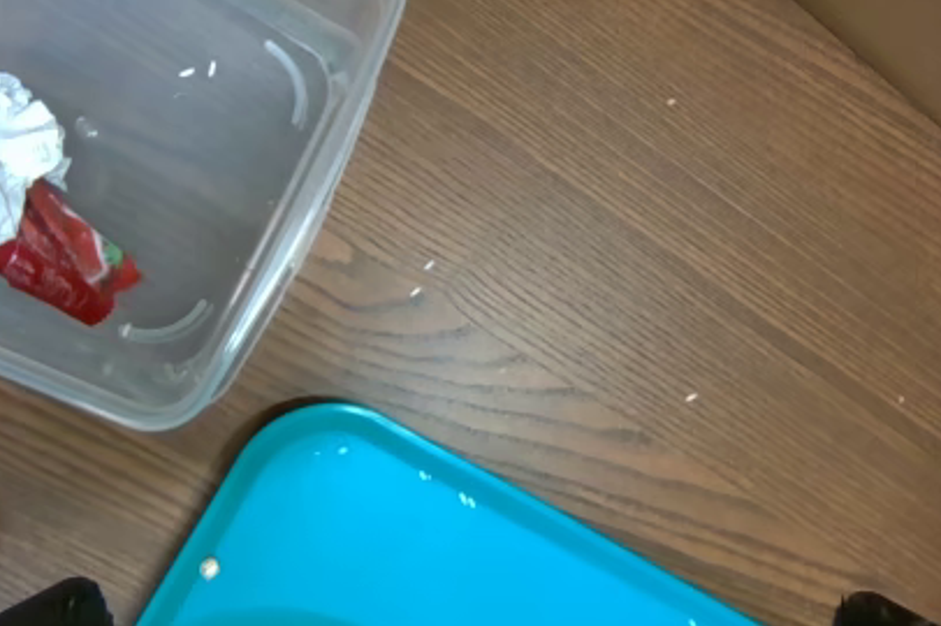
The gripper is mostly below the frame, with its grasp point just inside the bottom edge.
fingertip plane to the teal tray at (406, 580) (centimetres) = 21
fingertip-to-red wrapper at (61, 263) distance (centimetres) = 27
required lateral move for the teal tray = left
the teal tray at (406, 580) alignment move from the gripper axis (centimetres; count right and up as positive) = [-3, -19]
